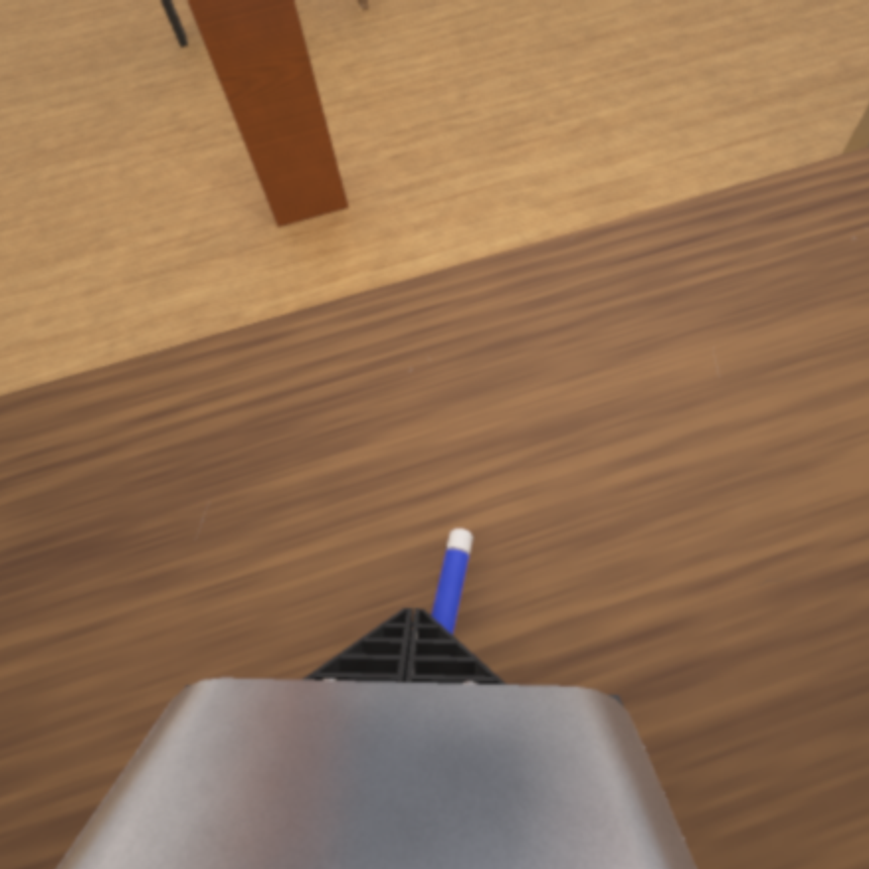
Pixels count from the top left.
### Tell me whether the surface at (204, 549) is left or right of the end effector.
left

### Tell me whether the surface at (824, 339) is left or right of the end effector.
right

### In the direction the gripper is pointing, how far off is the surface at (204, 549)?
4 centimeters

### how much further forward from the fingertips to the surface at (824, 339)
9 centimeters

